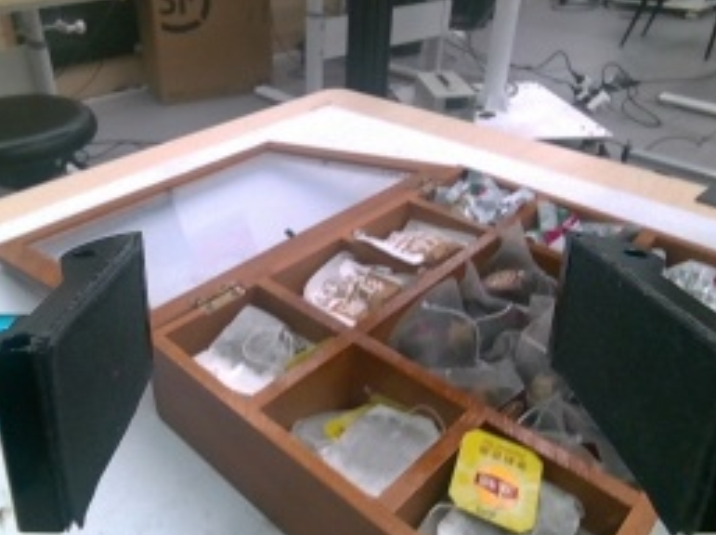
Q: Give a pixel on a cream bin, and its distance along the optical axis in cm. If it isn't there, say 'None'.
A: None
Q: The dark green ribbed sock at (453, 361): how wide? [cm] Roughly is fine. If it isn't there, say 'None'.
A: None
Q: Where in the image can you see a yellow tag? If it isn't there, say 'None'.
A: (494, 477)
